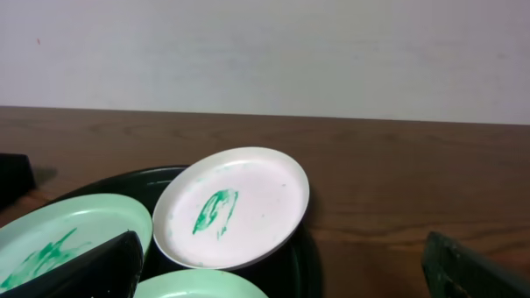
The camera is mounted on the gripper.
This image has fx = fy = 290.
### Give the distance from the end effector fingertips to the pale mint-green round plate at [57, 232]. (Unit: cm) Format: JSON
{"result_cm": 35.7}

